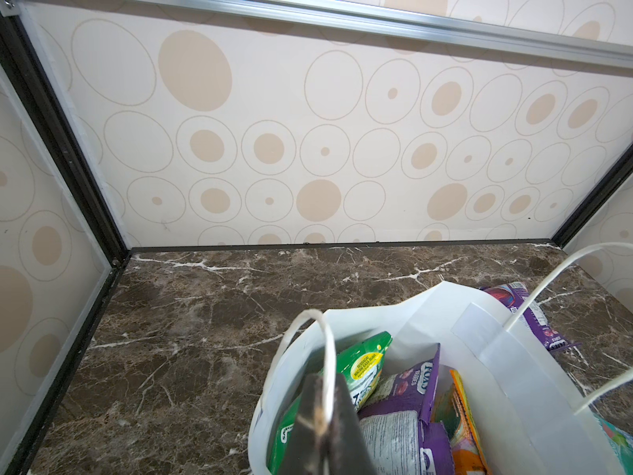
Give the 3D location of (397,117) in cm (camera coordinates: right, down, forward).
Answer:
(16.0, -22.0, 51.5)

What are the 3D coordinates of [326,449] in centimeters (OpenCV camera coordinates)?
(0.3, 5.1, 6.8)

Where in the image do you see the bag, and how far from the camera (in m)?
(502, 371), 0.223 m

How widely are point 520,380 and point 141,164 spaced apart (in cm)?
61.4

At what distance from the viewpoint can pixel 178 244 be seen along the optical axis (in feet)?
2.033

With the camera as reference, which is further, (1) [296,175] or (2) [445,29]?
(1) [296,175]

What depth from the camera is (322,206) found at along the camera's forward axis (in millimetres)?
621

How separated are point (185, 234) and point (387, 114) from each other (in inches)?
19.47

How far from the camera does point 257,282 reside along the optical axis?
0.545 m

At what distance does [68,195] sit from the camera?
474 millimetres

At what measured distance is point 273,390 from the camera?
180mm

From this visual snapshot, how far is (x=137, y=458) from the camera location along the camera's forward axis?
33.3 cm

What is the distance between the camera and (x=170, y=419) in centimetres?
36.5

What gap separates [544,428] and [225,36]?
0.551 metres

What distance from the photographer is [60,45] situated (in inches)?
14.95

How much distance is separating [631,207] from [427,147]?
1.903 feet

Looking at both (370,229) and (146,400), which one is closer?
(146,400)

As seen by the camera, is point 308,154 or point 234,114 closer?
point 234,114
